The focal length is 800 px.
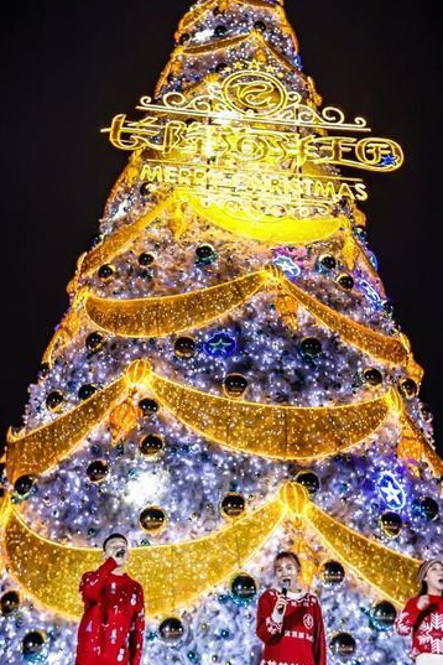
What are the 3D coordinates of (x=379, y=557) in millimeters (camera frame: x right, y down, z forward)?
(1256, 1791, 6369)

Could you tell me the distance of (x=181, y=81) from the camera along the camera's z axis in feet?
28.5

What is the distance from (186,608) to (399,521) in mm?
1882

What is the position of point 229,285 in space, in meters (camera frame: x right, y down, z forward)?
(0.07, -0.42, 7.20)

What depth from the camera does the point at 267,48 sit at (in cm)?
873

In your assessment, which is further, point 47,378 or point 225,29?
point 225,29

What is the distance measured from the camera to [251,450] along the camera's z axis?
666 cm

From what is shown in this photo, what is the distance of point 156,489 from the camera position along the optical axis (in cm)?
657

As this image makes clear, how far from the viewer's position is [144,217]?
25.4ft

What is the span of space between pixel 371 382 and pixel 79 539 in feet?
9.37

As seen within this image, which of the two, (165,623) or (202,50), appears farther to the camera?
(202,50)

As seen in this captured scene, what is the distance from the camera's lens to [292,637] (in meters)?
4.45

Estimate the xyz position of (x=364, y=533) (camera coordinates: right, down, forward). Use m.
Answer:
(1.17, 1.64, 6.54)

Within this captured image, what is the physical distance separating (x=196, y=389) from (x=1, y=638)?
8.13ft

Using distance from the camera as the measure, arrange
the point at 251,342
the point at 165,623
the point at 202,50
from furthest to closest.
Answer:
the point at 202,50 → the point at 251,342 → the point at 165,623

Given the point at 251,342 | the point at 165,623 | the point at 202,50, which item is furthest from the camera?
the point at 202,50

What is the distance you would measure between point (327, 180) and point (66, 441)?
11.5 feet

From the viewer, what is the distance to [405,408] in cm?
727

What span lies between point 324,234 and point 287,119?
45.7 inches

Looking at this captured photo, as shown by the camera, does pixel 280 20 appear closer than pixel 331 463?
No

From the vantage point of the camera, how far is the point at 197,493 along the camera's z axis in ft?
21.5

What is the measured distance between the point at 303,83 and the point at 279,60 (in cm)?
37

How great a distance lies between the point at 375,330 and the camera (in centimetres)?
741
